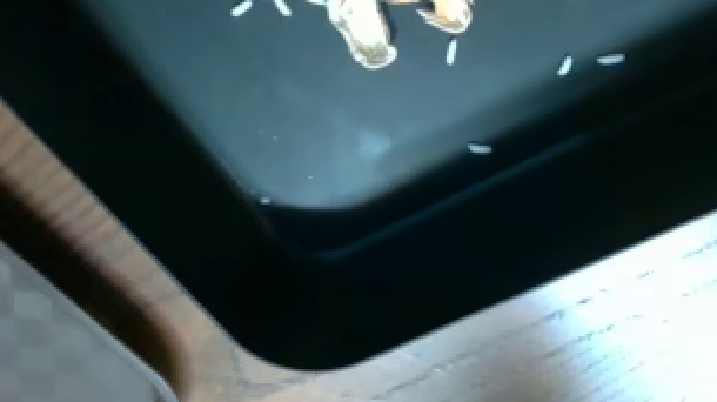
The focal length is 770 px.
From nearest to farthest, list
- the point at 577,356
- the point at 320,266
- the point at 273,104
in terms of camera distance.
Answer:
the point at 273,104
the point at 320,266
the point at 577,356

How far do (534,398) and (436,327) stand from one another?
0.319ft

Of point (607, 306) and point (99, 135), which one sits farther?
point (607, 306)

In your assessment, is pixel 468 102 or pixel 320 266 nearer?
pixel 468 102

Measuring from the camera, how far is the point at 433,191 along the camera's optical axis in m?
0.225

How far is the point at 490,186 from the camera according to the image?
0.725 ft

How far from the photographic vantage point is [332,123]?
8.43 inches

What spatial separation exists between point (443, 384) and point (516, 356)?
2.9 cm

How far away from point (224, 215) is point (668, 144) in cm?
12.3

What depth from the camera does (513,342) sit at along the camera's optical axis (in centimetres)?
26.1

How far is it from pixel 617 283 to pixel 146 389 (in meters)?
0.170

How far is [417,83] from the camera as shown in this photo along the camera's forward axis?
0.206m

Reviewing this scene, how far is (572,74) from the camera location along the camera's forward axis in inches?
7.98

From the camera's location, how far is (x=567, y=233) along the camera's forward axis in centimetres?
19.4

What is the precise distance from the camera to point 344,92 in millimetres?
208

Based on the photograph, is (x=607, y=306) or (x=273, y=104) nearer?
(x=273, y=104)

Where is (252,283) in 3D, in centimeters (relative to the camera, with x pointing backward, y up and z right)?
(-21.9, -2.4, -3.0)

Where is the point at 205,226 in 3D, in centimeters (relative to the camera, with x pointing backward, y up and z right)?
(-21.1, -0.7, -4.2)

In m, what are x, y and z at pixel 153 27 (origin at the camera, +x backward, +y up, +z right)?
(-0.200, 0.045, -0.052)

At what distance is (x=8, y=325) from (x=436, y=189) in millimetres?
154

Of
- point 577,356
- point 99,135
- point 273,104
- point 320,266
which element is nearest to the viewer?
point 99,135

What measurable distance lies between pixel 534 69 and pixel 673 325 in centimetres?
11.1

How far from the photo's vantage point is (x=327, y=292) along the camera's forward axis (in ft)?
0.756
